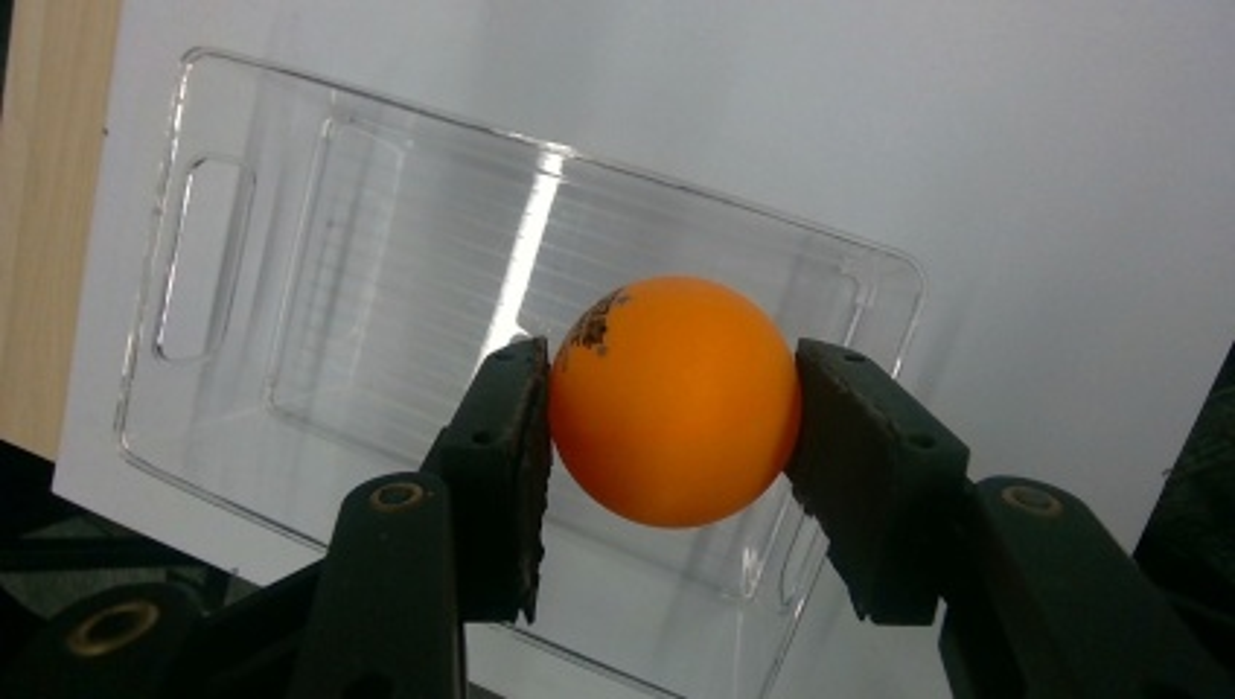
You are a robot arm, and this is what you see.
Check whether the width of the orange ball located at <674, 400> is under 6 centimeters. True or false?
True
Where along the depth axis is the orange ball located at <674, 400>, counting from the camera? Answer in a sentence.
In this image, the depth of the orange ball located at <674, 400> is roughly 75 millimeters.
